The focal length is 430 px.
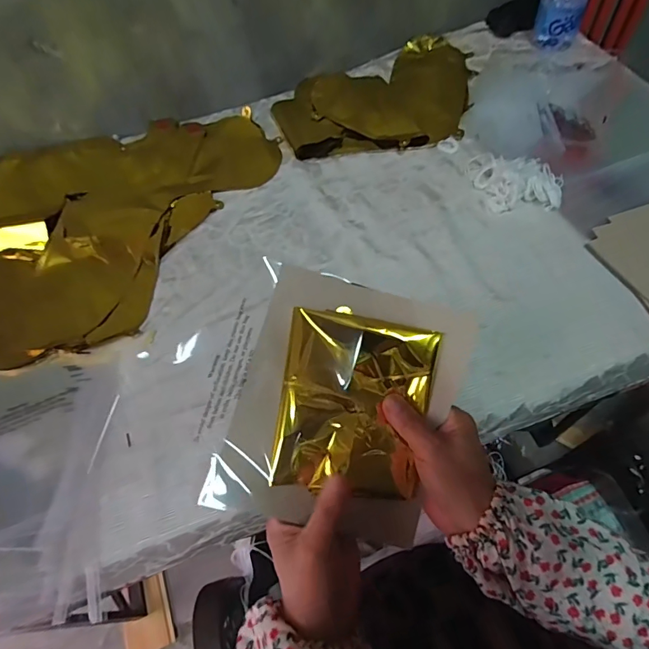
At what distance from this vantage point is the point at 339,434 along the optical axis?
0.329 meters

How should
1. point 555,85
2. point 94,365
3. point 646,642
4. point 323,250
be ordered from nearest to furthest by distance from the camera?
1. point 646,642
2. point 94,365
3. point 323,250
4. point 555,85

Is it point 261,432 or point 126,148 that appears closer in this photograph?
point 261,432

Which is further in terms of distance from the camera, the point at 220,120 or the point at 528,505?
the point at 220,120

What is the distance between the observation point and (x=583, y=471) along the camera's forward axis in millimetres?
552

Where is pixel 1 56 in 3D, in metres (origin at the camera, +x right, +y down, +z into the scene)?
(-0.392, -0.325, 0.561)

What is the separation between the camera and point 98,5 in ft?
1.843

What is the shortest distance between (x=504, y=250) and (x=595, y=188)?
0.500 ft

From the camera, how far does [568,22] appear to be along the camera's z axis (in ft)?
2.089

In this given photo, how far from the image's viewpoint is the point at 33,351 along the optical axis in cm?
47.1

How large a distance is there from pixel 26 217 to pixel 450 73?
64.6 cm

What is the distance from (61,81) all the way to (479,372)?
649mm

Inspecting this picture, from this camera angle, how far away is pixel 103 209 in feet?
1.915

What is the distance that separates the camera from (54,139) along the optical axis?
2.151ft

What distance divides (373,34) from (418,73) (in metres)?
0.091

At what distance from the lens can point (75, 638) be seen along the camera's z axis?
95.0 cm

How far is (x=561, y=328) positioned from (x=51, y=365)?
0.535 m

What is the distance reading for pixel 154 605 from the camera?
954mm

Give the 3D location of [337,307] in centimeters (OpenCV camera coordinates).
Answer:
(1.2, -1.3, 35.1)

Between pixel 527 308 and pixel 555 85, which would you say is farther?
pixel 555 85

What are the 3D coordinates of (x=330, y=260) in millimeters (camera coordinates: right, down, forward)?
(8, -76, 517)

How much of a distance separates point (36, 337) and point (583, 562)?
1.806 ft

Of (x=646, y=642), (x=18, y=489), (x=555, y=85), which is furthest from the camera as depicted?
(x=555, y=85)
